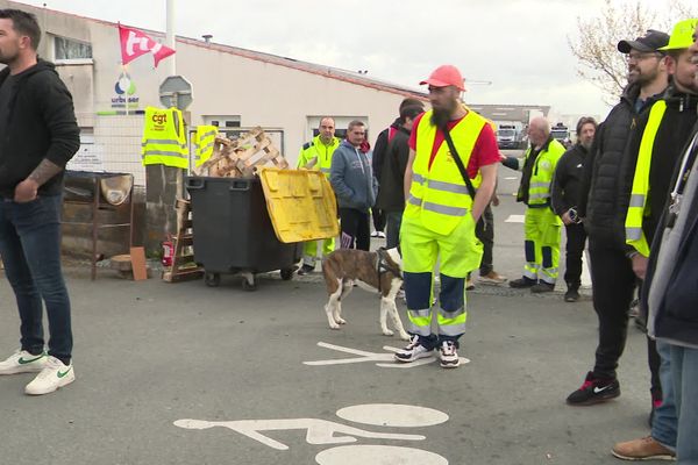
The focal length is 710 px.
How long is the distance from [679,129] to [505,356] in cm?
244

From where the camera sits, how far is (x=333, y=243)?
30.9 feet

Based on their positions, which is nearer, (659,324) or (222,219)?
(659,324)

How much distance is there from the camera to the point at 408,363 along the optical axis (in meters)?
5.25

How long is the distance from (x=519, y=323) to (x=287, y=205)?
294 cm

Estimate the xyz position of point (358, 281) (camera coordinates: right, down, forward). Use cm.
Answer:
(9, 44, 640)

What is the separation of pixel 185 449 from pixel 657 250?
2.50m

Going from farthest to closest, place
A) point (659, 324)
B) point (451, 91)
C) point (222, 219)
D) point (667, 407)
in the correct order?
point (222, 219) → point (451, 91) → point (667, 407) → point (659, 324)

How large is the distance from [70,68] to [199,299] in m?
18.0

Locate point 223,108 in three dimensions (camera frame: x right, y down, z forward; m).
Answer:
(-3.91, -3.87, 22.28)

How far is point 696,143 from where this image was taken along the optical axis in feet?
8.03

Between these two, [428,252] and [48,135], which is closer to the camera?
[48,135]

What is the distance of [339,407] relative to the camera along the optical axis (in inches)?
171

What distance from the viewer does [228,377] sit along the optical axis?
16.1 feet

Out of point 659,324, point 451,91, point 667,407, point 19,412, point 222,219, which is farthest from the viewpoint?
point 222,219

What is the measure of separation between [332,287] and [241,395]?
2.05 metres

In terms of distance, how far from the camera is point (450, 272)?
508 cm

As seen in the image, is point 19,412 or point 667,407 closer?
point 667,407

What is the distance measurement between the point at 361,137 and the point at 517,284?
245 centimetres

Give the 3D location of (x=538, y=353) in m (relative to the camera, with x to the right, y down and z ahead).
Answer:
(1.48, 0.95, 5.57)

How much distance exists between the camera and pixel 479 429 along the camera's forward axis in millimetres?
4008

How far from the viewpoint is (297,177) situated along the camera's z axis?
324 inches

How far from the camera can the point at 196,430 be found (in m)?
3.94
